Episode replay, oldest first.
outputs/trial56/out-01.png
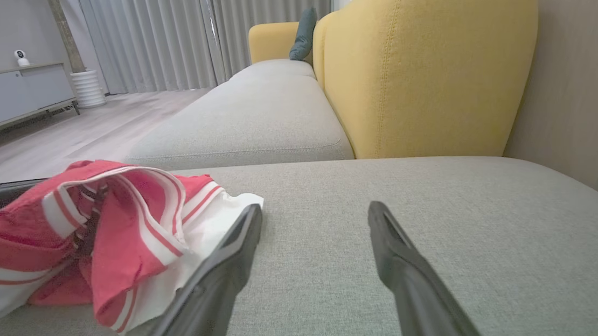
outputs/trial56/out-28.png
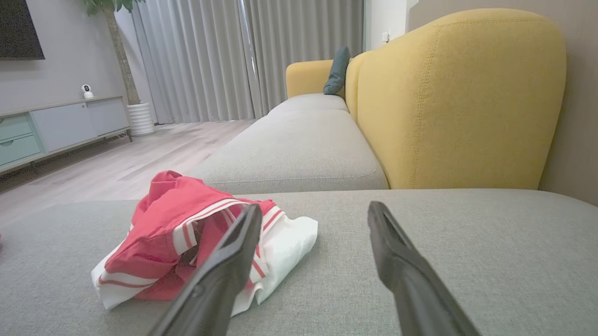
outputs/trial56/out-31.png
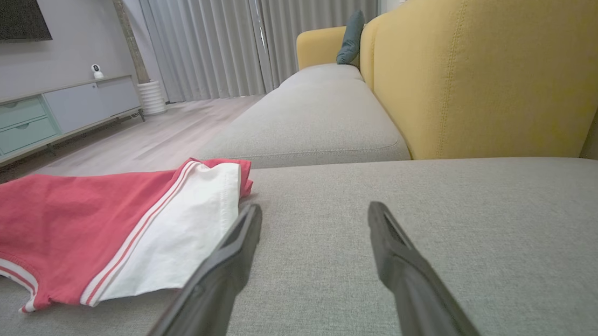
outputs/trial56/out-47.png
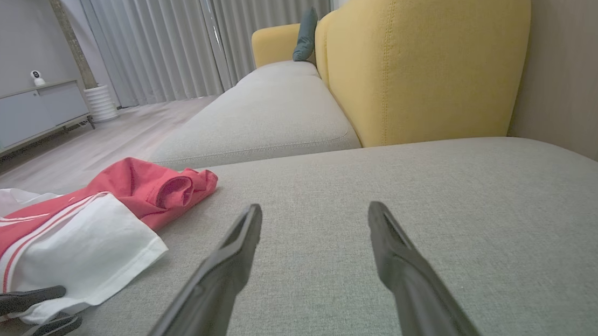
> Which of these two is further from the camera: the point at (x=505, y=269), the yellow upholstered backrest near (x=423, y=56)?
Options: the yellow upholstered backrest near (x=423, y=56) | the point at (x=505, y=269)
the yellow upholstered backrest near (x=423, y=56)
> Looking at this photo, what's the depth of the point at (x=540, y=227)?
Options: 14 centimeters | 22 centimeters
22 centimeters
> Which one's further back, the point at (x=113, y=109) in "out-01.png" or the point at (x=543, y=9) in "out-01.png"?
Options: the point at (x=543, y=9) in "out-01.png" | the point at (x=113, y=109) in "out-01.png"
the point at (x=113, y=109) in "out-01.png"
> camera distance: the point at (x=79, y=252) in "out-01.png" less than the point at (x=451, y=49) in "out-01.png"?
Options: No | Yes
Yes
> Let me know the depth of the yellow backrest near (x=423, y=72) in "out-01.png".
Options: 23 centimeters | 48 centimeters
48 centimeters
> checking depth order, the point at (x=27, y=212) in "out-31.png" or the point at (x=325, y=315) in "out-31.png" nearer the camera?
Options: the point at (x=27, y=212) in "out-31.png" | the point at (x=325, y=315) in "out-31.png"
the point at (x=325, y=315) in "out-31.png"
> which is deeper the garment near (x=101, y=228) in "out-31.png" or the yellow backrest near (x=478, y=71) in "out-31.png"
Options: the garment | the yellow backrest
the yellow backrest
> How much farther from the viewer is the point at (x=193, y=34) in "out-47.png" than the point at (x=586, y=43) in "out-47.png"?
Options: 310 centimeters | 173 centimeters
310 centimeters
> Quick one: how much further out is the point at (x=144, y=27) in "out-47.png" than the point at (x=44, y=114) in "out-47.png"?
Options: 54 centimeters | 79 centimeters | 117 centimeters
117 centimeters
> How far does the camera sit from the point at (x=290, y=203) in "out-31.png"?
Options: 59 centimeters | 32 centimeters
32 centimeters
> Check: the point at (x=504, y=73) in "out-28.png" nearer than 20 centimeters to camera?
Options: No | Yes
No
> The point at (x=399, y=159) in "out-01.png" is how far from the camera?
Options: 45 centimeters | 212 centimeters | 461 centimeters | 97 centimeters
45 centimeters
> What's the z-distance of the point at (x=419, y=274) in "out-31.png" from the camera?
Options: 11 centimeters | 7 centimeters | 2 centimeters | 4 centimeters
7 centimeters
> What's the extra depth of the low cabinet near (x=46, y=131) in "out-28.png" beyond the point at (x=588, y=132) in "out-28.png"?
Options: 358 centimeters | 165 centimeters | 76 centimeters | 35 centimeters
165 centimeters
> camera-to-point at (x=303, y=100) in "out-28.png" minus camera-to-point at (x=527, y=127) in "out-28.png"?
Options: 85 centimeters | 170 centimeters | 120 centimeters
170 centimeters
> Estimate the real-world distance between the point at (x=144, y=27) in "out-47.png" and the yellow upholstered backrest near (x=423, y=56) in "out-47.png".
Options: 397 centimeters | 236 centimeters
397 centimeters
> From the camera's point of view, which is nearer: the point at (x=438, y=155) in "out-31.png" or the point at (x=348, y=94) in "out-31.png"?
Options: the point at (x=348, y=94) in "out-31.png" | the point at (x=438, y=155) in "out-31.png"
the point at (x=438, y=155) in "out-31.png"
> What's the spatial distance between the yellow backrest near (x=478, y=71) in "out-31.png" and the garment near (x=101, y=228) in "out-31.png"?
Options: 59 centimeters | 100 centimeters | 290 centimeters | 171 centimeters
59 centimeters
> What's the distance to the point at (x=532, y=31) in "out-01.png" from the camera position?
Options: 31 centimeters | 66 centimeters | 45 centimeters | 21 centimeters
45 centimeters
